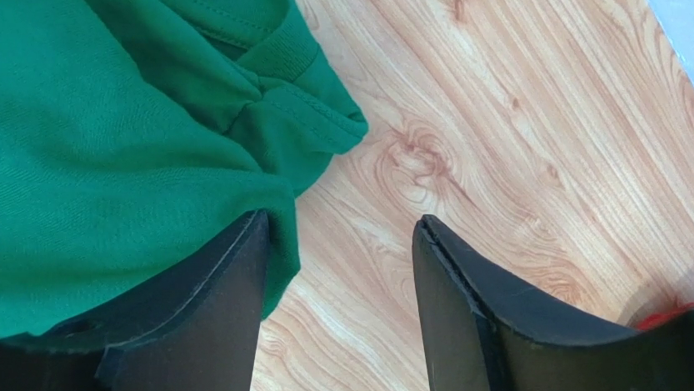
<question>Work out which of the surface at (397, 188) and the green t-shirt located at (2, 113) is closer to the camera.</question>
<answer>green t-shirt located at (2, 113)</answer>
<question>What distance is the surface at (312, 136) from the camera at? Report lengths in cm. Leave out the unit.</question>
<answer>19.0</answer>
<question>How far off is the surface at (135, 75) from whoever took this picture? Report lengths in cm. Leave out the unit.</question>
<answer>15.9</answer>
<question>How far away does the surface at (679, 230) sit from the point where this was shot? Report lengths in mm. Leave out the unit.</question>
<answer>327</answer>
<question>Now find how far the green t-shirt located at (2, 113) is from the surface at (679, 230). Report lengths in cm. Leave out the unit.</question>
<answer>35.0</answer>
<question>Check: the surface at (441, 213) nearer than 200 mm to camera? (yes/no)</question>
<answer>No</answer>
